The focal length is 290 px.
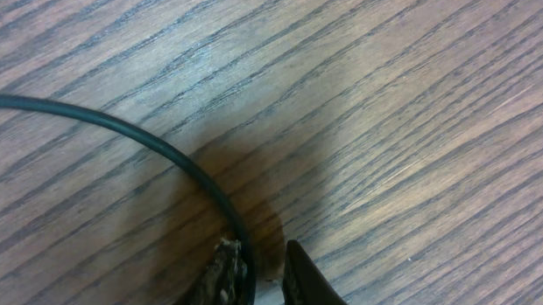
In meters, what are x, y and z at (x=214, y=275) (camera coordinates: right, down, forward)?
(-0.014, 0.030, 0.068)

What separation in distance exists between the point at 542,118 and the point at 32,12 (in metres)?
0.188

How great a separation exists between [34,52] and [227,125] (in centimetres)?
6.3

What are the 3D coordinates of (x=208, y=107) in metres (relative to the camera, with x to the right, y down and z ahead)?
(-0.021, -0.015, 0.095)

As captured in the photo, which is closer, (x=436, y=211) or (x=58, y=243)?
(x=58, y=243)

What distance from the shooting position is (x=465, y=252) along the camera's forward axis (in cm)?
11.2

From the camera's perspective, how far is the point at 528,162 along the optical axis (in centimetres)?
11.6

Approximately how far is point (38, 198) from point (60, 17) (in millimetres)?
58

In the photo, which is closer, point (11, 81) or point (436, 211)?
point (11, 81)

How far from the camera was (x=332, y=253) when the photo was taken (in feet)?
0.339

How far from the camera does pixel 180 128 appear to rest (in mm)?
94

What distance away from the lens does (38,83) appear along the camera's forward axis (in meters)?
0.086

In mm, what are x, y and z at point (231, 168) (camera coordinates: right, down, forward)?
(-14, 5, 97)

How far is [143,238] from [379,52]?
0.345 feet

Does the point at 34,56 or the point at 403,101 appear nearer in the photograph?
the point at 34,56

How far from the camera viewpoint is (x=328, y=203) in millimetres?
103

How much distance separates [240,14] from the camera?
95mm

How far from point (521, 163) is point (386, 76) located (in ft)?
0.222

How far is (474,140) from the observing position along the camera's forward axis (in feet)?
0.365

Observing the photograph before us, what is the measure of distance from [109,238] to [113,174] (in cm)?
2.1

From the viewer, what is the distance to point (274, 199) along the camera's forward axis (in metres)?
0.100
